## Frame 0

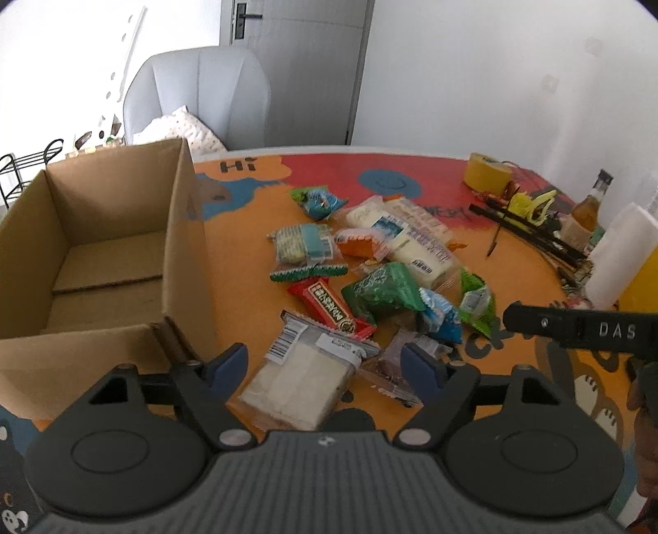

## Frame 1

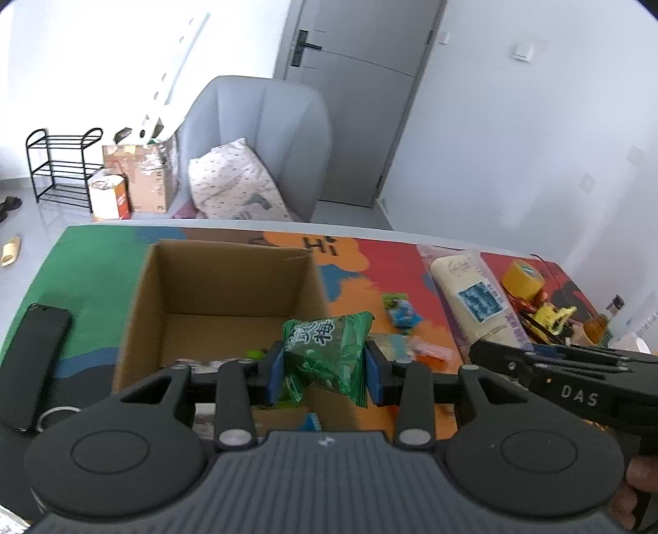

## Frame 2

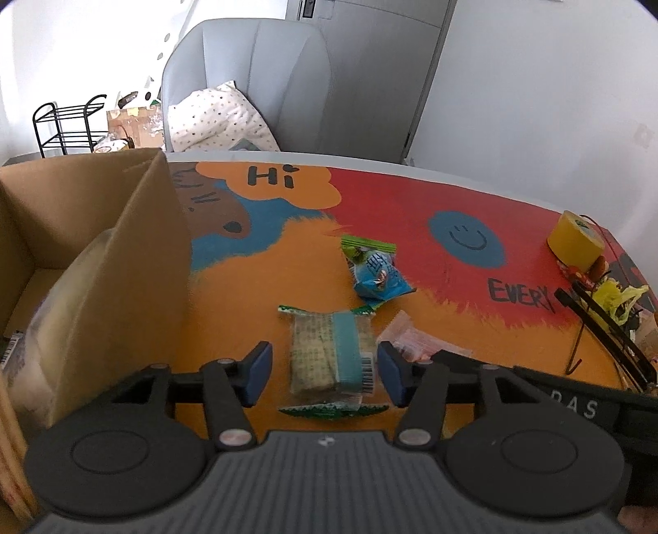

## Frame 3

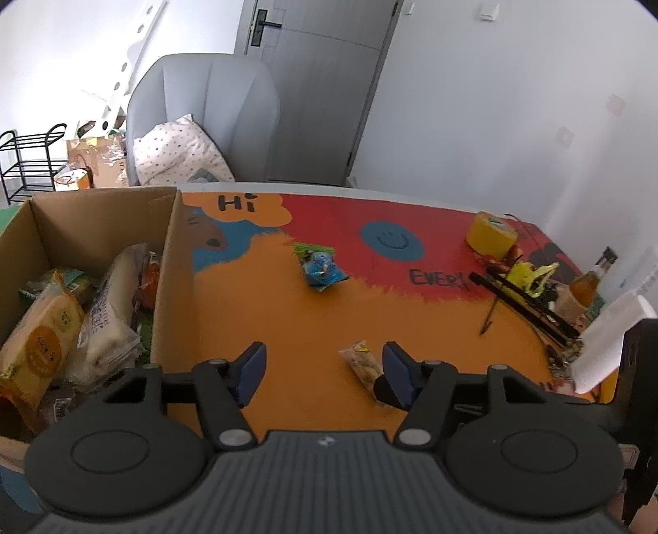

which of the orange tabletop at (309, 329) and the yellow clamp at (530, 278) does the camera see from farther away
the yellow clamp

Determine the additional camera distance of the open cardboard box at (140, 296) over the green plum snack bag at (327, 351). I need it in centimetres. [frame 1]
7cm

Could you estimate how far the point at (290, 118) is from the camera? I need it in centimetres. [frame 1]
88cm

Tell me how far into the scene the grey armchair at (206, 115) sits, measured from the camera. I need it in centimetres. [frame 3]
81cm

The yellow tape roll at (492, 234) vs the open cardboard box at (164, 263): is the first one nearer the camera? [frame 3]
no

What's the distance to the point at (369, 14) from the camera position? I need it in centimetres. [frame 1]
126cm

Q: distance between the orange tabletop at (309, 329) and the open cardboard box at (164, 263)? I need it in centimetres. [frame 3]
15cm

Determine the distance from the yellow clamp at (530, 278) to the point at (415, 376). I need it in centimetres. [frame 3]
40cm

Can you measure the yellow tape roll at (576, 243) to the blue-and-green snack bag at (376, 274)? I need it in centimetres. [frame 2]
30cm

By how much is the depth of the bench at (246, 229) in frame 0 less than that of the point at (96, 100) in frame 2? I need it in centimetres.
81cm

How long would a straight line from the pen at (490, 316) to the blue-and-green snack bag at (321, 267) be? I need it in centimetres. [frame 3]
22cm

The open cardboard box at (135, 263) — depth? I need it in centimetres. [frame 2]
11cm

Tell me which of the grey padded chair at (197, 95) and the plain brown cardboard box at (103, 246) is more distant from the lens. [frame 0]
the grey padded chair

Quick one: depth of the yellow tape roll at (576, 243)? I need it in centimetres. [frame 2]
29cm

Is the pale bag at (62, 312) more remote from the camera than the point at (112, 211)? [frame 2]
no

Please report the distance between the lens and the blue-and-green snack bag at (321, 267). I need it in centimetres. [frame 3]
30cm

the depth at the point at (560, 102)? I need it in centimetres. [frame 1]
68cm

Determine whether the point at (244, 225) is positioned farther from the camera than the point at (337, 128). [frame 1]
no

